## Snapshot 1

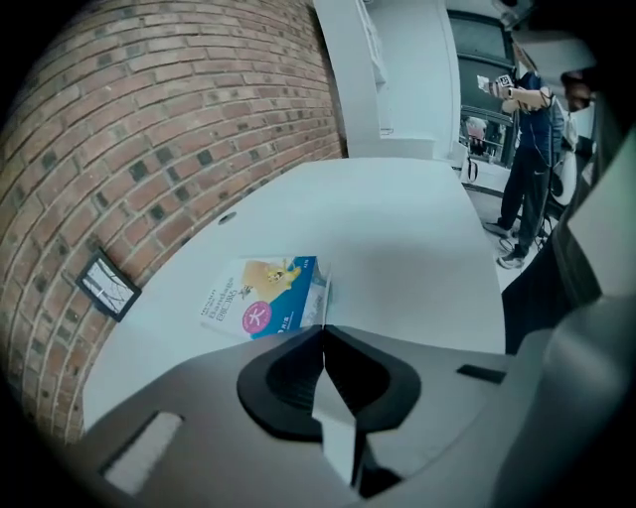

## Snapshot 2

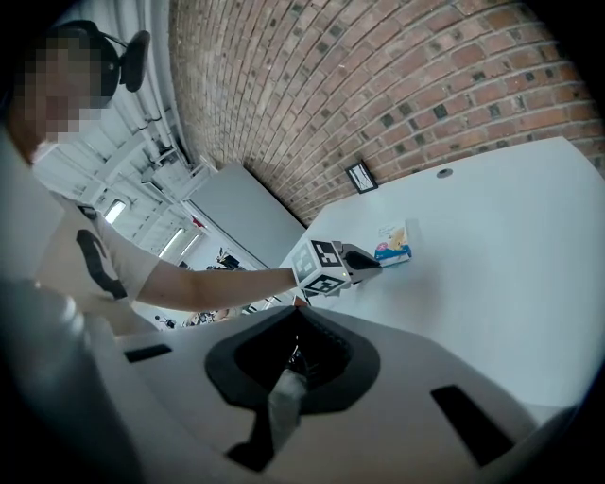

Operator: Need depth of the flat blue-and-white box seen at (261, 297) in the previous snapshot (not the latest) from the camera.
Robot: The distance from the camera to the flat blue-and-white box seen at (261, 297) in the previous snapshot (not the latest) is 0.149 m.
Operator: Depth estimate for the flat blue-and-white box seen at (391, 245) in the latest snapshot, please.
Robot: The camera sees the flat blue-and-white box seen at (391, 245) in the latest snapshot at a depth of 0.329 m.
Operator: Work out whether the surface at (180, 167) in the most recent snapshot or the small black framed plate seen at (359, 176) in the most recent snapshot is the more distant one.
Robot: Of the pair the surface at (180, 167) in the most recent snapshot and the small black framed plate seen at (359, 176) in the most recent snapshot, the one farther out is the surface at (180, 167) in the most recent snapshot.
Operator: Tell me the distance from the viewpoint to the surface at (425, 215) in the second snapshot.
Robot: Relative to the camera, the surface at (425, 215) in the second snapshot sits at a depth of 0.317 m.
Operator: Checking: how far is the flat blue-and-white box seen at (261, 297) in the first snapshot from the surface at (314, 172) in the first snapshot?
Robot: The distance separating the flat blue-and-white box seen at (261, 297) in the first snapshot and the surface at (314, 172) in the first snapshot is roughly 0.500 m.
